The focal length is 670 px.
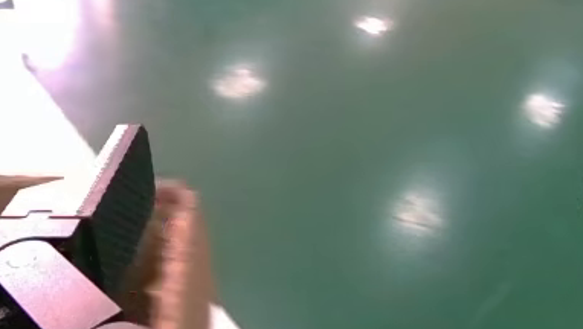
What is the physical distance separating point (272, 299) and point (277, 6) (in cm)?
139.8

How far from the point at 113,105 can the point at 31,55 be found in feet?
1.272

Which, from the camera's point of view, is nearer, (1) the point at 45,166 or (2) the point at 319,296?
(1) the point at 45,166

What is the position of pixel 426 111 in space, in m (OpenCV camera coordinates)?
(0.450, -0.176, 2.185)

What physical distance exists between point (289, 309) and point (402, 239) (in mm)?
375

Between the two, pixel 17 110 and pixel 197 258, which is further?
pixel 17 110

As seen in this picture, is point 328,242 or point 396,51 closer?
point 328,242

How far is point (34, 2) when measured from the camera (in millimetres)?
2458

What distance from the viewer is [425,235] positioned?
5.816ft

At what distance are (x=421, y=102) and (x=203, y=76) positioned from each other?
73.5cm

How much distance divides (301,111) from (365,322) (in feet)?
2.574

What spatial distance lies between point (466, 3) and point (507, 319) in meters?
1.616

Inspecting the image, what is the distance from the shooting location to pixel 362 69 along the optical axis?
2.336 meters

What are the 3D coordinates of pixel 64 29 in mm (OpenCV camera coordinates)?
(-791, -476, 2340)

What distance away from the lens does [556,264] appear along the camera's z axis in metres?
1.739

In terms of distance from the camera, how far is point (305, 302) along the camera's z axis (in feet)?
5.203

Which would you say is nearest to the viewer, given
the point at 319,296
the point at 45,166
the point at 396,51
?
the point at 45,166

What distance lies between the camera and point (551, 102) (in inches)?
90.26

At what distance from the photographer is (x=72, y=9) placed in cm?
245.1

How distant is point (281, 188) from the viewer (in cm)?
185.3

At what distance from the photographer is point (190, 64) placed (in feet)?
7.400

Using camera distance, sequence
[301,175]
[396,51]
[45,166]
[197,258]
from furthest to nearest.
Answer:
1. [396,51]
2. [301,175]
3. [45,166]
4. [197,258]

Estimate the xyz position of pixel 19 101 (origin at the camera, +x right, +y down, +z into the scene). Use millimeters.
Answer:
(-395, -94, 984)
